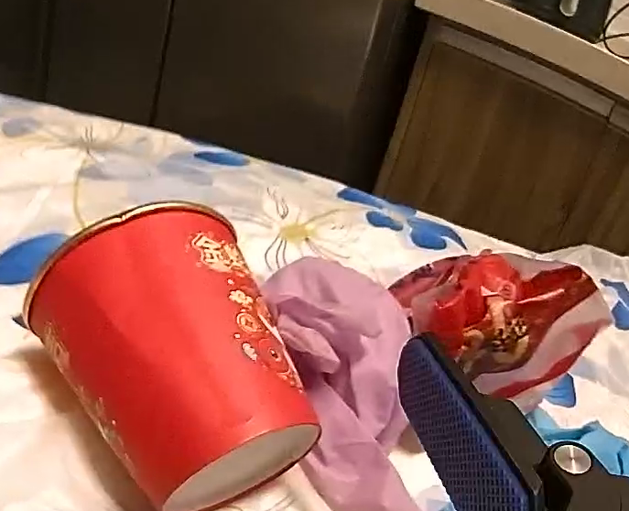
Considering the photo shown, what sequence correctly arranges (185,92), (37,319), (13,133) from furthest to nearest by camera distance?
(185,92) → (13,133) → (37,319)

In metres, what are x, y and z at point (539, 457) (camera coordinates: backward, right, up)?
(-0.079, 0.037, -0.032)

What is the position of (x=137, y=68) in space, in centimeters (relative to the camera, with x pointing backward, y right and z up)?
(-92.1, -30.9, 33.5)

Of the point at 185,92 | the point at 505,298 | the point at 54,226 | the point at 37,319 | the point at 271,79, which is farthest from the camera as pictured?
the point at 185,92

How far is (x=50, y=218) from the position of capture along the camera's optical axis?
250 millimetres

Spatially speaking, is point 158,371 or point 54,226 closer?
point 158,371

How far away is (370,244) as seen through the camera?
1.088 ft

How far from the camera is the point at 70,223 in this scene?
25.3 centimetres

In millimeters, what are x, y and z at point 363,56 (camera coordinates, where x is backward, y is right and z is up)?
(-733, 75, 268)

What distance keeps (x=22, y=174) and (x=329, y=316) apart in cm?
19.6

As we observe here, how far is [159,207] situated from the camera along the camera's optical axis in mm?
174

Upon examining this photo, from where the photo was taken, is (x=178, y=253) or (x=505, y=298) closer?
(x=178, y=253)

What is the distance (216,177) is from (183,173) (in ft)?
0.072

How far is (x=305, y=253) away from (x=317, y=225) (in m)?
0.036

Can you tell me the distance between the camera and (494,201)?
85.0 cm

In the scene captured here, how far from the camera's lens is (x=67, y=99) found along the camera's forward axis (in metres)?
1.045

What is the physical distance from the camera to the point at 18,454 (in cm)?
14.7

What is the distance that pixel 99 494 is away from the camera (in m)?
0.149

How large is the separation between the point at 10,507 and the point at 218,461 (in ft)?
0.211

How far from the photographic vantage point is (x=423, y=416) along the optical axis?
107mm

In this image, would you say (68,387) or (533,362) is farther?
(533,362)

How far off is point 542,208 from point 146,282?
2.558 feet

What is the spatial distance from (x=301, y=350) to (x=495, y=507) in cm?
10.1
